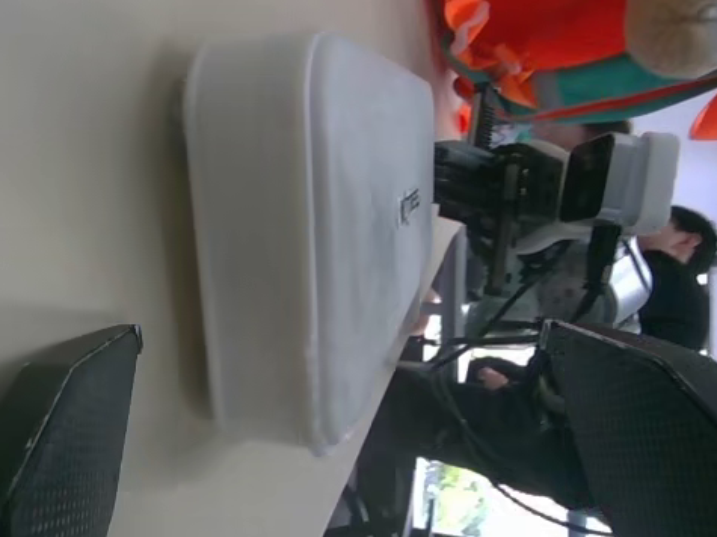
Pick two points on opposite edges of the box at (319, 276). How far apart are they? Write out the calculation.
True span ~ 7.7 cm
Endpoints: (302, 36), (332, 450)
Span in the image = sqrt((332 - 302)**2 + (450 - 36)**2) = 415 px
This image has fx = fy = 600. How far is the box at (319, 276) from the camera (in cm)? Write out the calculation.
Depth = focal length * true span / span in the image = 600 * 7.7 / 415 = 11.1 cm
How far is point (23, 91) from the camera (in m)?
0.08
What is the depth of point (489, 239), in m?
0.35
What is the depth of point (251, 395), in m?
0.12
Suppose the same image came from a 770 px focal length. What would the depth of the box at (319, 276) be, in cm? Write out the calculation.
Depth = focal length * true span / span in the image = 770 * 7.7 / 415 = 14.3 cm
